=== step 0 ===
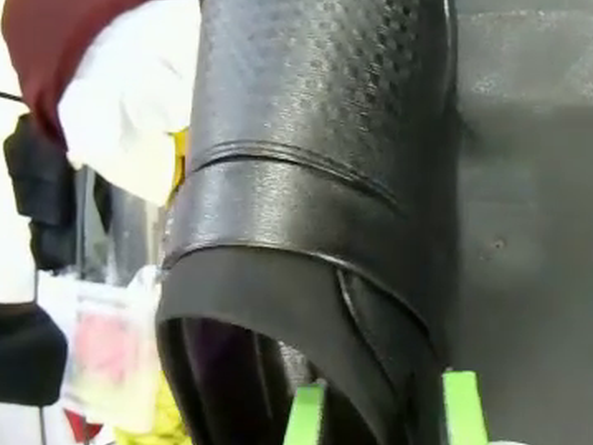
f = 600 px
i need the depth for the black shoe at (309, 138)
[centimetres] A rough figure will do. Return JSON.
{"result_cm": 14}
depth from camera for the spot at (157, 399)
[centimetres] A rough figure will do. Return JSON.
{"result_cm": 134}
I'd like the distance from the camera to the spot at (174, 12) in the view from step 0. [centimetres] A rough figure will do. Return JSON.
{"result_cm": 65}
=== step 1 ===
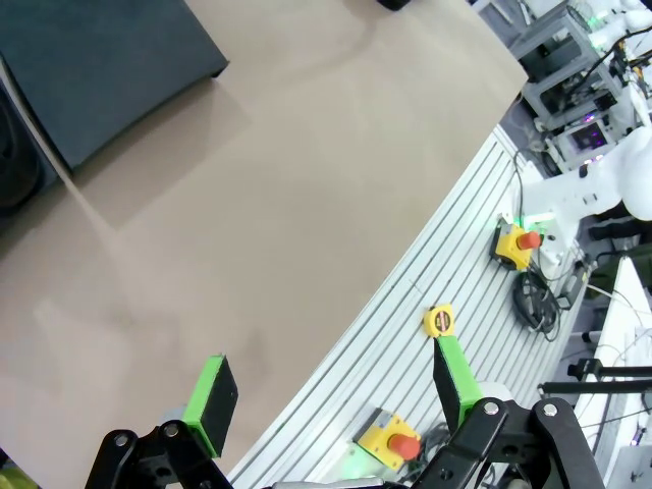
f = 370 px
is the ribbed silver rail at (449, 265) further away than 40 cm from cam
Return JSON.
{"result": true}
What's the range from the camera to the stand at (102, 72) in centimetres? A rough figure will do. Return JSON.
{"result_cm": 30}
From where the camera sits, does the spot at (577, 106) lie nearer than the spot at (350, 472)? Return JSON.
{"result": false}
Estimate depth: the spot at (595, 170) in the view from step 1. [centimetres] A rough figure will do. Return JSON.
{"result_cm": 63}
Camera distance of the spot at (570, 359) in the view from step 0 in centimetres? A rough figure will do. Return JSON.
{"result_cm": 19}
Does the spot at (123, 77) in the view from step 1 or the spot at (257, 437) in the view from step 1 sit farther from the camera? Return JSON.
{"result": "spot at (257, 437) in the view from step 1"}
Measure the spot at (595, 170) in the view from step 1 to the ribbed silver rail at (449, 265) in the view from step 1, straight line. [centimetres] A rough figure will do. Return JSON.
{"result_cm": 39}
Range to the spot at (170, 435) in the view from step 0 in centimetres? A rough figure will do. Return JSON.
{"result_cm": 132}
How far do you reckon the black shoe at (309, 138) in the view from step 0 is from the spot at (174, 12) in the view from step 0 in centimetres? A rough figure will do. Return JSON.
{"result_cm": 57}
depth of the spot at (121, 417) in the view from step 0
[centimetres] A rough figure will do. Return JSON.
{"result_cm": 137}
